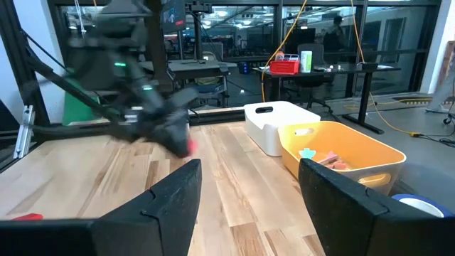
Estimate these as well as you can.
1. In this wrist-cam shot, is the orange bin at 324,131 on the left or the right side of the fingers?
Right.
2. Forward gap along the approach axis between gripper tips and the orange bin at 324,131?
37.8 centimetres.
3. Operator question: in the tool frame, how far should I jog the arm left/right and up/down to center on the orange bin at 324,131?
19.2 centimetres to the right, 13.2 centimetres down.
